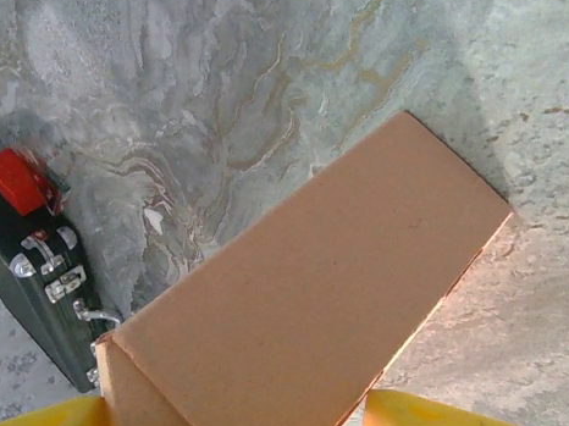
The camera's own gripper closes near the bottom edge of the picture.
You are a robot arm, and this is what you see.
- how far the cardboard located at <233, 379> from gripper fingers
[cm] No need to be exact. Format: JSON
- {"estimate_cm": 1}
